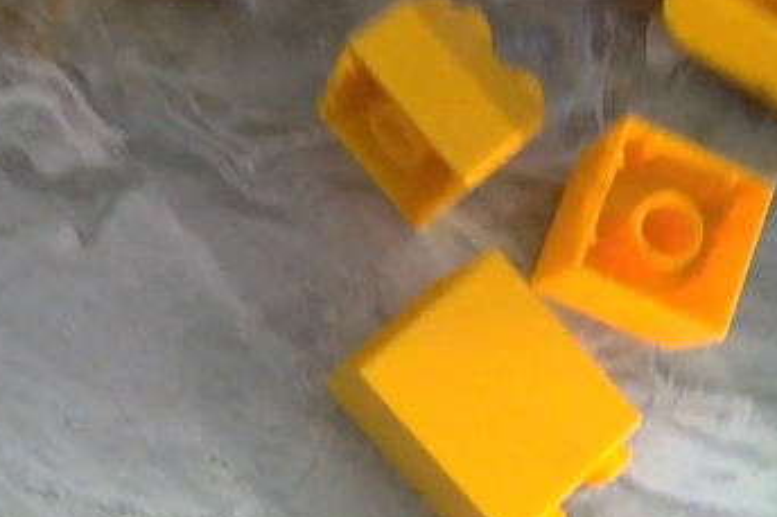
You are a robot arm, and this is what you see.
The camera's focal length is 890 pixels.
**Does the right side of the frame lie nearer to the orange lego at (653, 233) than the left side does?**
Yes.

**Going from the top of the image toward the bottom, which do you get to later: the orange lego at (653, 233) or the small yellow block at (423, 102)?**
The orange lego.

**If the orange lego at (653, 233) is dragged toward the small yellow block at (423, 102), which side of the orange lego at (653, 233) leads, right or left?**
Left.

